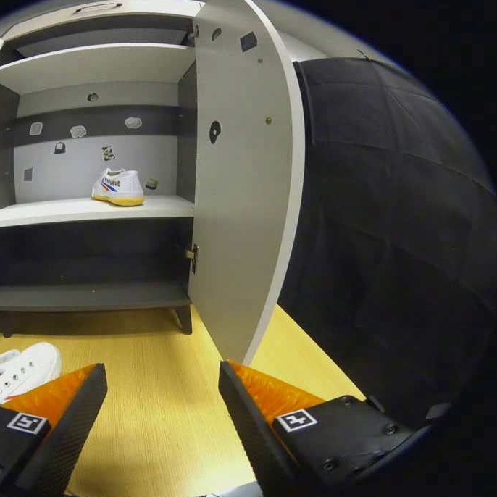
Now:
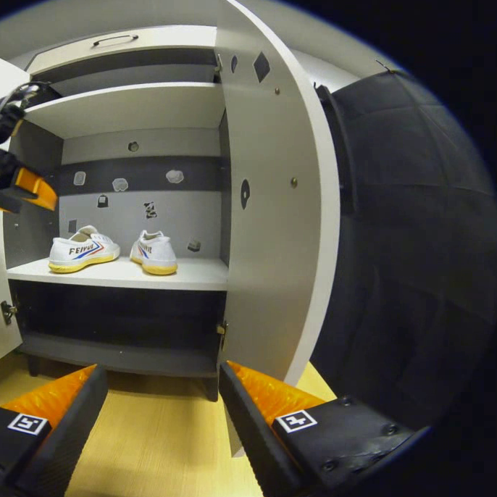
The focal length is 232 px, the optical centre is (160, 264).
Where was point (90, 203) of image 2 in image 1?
[46, 151]
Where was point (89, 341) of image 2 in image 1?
[58, 286]
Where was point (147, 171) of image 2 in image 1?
[106, 118]
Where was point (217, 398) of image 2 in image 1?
[192, 329]
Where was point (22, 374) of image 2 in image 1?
out of view
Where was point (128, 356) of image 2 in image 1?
[101, 294]
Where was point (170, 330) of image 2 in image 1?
[135, 267]
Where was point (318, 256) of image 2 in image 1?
[292, 161]
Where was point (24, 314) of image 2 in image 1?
out of view
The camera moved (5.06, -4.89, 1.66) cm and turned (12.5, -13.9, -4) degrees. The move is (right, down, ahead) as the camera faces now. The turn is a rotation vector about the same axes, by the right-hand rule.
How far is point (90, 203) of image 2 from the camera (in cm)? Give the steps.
In image 1: (46, 151)
Lens distortion: too large to triangulate
Depth by eye ≈ 65.7 cm
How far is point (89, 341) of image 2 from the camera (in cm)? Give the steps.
In image 1: (58, 286)
Lens distortion: too large to triangulate
Depth by eye ≈ 51.2 cm
